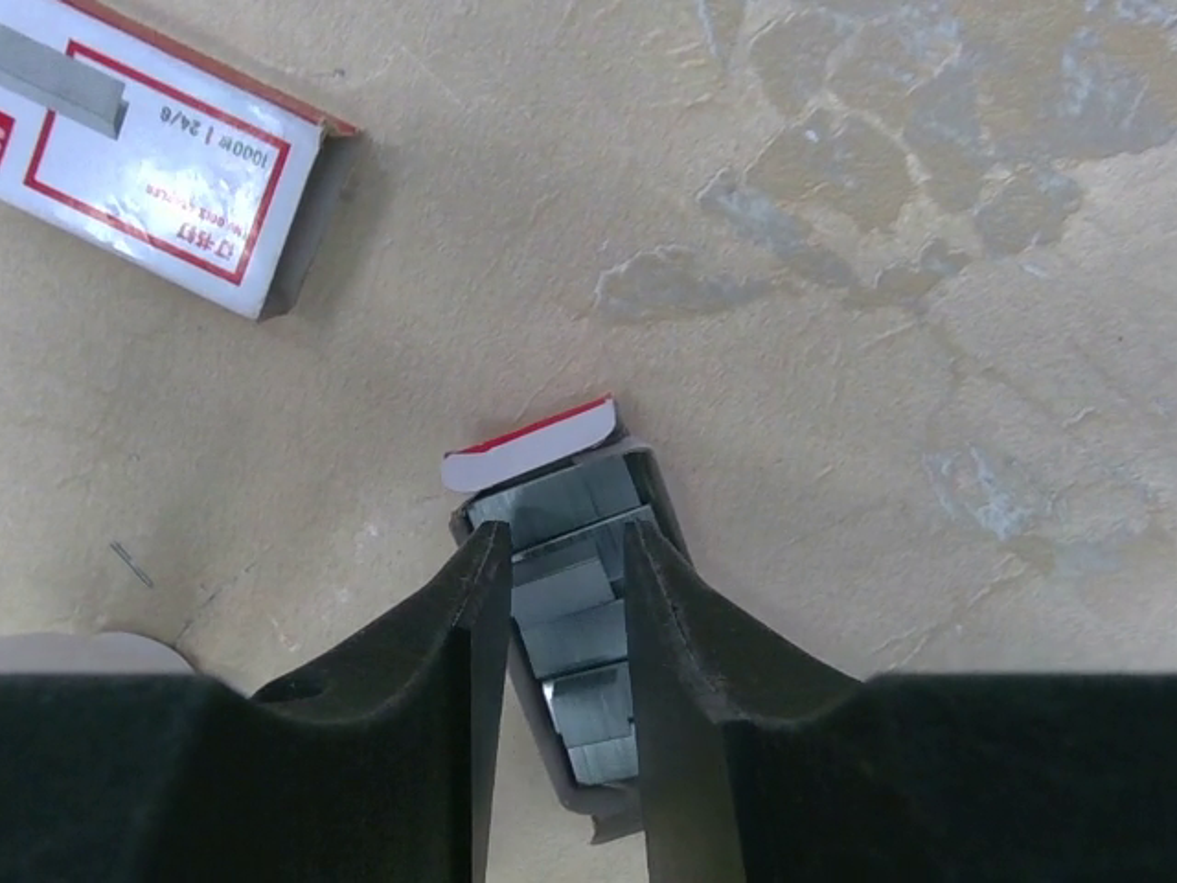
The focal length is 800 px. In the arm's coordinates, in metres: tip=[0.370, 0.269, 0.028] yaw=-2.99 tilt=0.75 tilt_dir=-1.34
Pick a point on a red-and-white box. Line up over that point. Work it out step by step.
Red-and-white box: at (113, 133)
Where the gripper would land: (567, 530)
Gap right in the picture: about -0.079 m
Gap up in the picture: about 0.073 m
Picture right, in the arm's axes = (cos(yaw), sin(yaw)) = (cos(-2.99), sin(-2.99)) = (-0.989, -0.151)
Picture up, in the arm's axes = (-sin(yaw), cos(yaw)) = (0.151, -0.989)
Move = gap right * picture right + gap up * picture up = -0.079 * (-0.989, -0.151) + 0.073 * (0.151, -0.989) = (0.089, -0.060) m
Target = tip + move = (0.370, 0.269) + (0.089, -0.060) = (0.459, 0.209) m
Length of the move = sqrt(0.089^2 + (-0.060)^2) = 0.107 m
Already lined up (within 0.02 m)? 0.107 >= 0.02, so no
